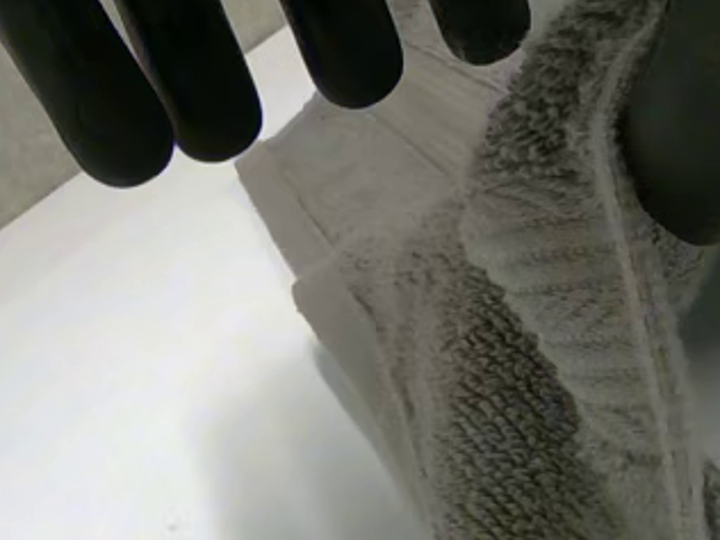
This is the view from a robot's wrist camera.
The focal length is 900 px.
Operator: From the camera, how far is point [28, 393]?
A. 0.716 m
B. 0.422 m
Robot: B
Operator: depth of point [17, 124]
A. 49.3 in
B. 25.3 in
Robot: B
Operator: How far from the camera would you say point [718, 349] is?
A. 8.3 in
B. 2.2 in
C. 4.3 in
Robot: A
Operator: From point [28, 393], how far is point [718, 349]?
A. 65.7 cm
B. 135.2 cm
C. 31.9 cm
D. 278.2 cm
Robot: C
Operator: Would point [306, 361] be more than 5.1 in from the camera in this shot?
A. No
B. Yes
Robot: B
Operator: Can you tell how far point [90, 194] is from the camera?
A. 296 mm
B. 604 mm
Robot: B
